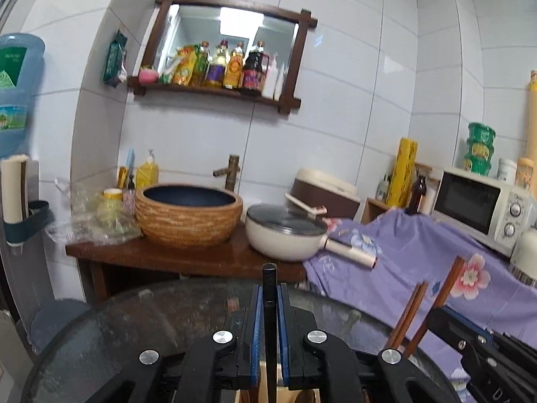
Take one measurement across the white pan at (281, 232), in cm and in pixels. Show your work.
Actual span ≈ 43.9 cm
Opposite edges: (245, 223), (376, 259)
Span in the image = √((376 − 245)² + (259 − 223)²) = 136 px
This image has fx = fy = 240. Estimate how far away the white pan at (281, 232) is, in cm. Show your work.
Distance = focal length × actual span / span in the image = 240 × 43.9 / 136 = 77.5 cm
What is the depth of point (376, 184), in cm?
123.9
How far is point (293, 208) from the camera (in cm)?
100.6
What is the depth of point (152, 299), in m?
0.477
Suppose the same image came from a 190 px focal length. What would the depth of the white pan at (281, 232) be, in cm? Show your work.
Distance = focal length × actual span / span in the image = 190 × 43.9 / 136 = 61.3 cm
